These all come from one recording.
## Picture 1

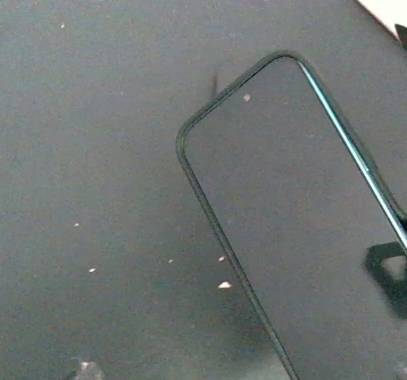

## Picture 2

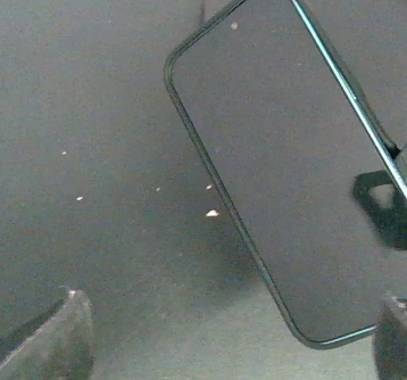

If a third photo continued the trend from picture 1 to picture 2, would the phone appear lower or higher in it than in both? higher
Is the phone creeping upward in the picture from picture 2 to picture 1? no
